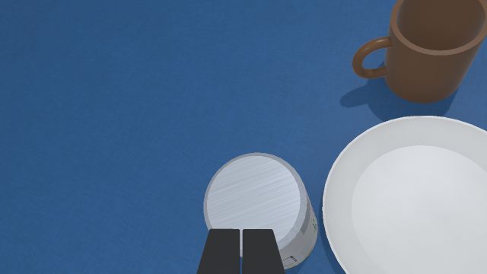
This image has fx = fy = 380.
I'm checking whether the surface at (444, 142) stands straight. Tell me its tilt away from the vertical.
68°
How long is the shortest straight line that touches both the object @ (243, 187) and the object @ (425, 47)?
12.5 cm
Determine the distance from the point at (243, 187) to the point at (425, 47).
26.1 cm
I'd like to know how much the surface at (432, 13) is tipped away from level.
89°
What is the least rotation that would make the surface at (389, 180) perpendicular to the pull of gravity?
0°
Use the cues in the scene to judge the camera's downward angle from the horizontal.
62°
